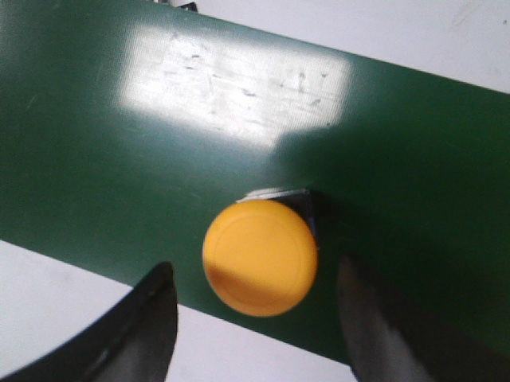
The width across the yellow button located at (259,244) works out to 3.5 cm.
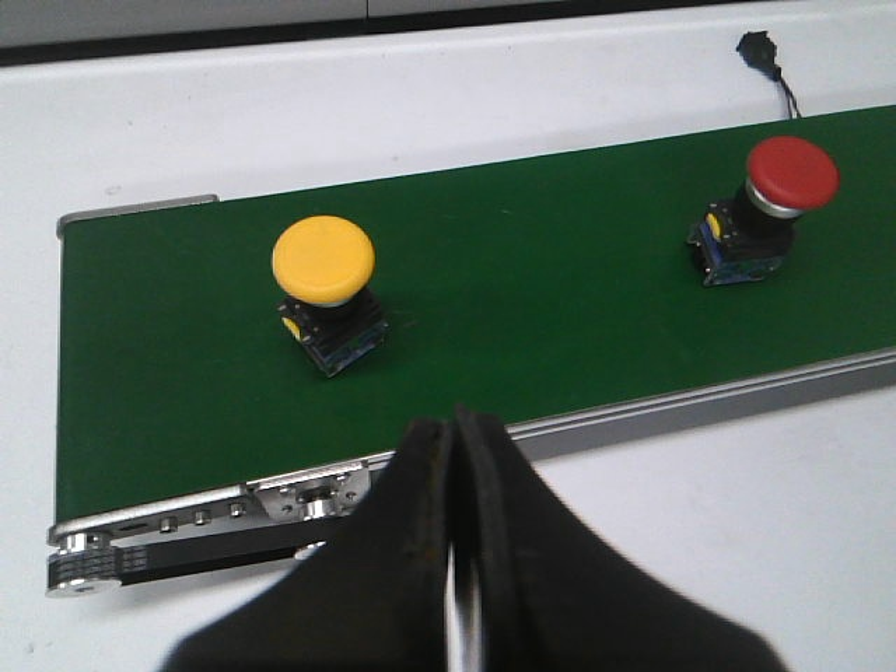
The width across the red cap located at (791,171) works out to 3.8 cm.
